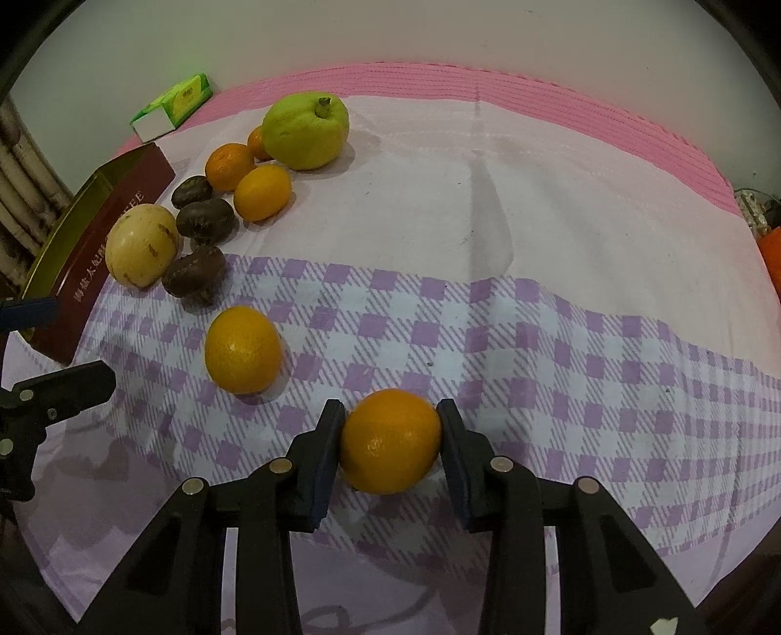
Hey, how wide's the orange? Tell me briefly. Just about 3.4 centimeters.
